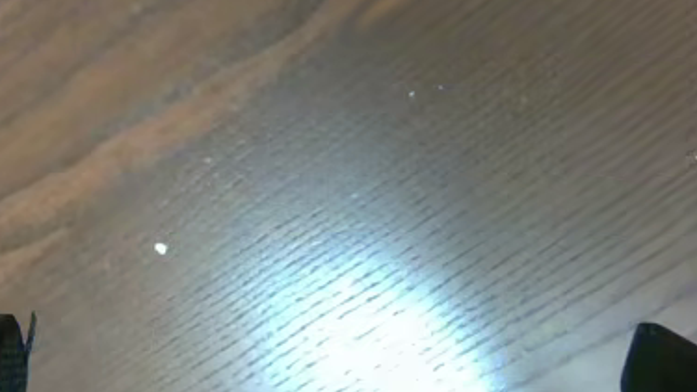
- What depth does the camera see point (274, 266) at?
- Approximately 24.2 cm.
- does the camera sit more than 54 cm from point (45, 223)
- no
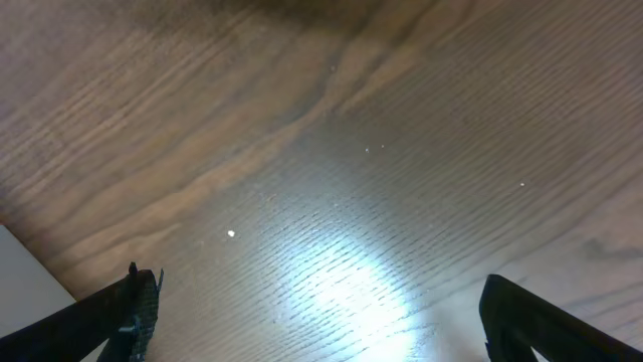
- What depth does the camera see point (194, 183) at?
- Approximately 23.1 cm.
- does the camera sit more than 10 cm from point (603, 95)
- yes
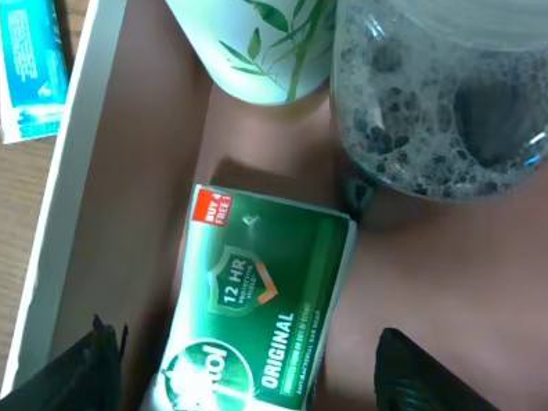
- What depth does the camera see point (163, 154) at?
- Approximately 13.6 cm.
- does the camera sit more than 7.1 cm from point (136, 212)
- yes
